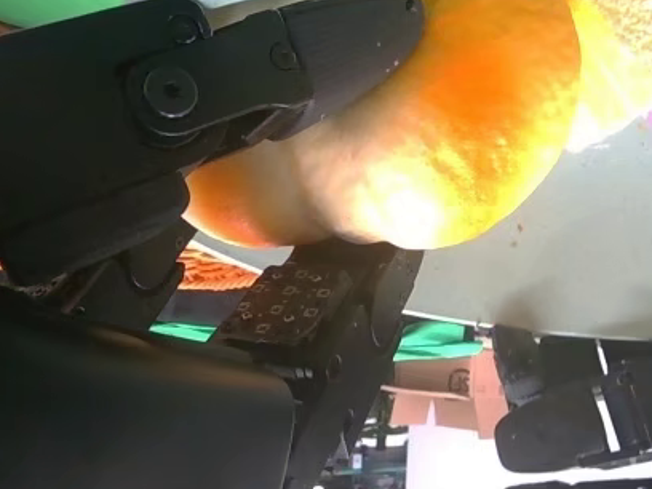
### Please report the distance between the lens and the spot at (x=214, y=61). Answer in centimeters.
Approximately 7.8 cm

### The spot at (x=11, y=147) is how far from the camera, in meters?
Approximately 0.067 m

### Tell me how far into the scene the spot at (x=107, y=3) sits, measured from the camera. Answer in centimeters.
Approximately 22.0 cm

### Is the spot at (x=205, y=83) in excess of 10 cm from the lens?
No

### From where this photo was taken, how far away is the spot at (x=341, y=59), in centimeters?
Approximately 9.0 cm

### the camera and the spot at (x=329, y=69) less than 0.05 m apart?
No

